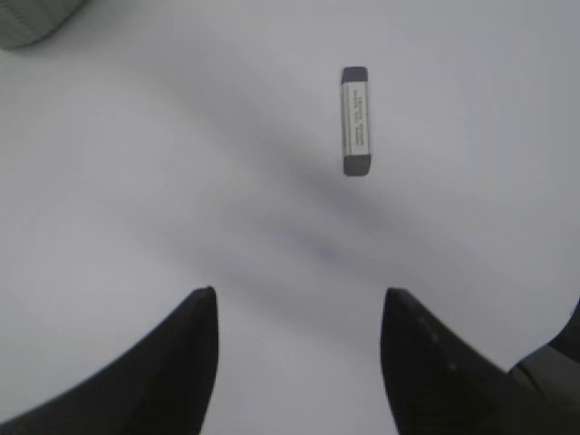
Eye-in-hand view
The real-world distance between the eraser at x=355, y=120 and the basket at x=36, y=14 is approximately eighteen centimetres.
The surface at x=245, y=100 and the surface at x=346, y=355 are sixteen centimetres apart.
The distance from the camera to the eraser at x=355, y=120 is twenty-seven centimetres.
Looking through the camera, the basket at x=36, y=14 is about twenty-three centimetres away.
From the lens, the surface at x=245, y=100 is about twenty-seven centimetres away.
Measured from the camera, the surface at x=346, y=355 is twenty-seven centimetres away.
